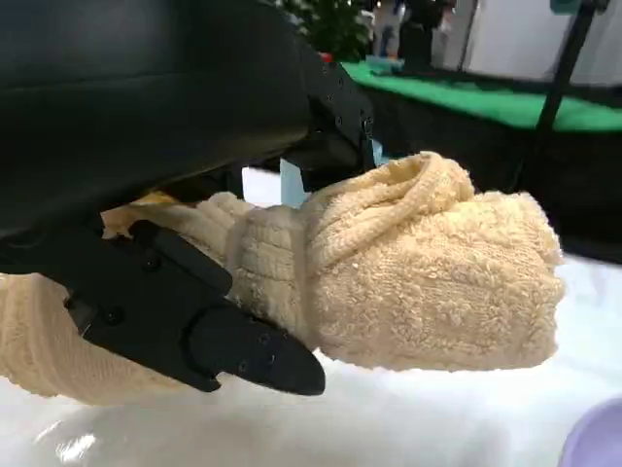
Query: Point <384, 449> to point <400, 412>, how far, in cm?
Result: Just about 2.5 cm.
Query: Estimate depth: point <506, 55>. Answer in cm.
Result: It's roughly 153.0 cm from the lens.
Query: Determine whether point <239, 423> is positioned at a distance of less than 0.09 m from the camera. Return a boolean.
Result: false
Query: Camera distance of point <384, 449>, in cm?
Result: Point <384, 449> sits about 17.3 cm away.
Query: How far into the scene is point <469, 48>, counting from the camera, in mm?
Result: 1592 mm or so.
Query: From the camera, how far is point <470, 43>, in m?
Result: 1.590 m, roughly.
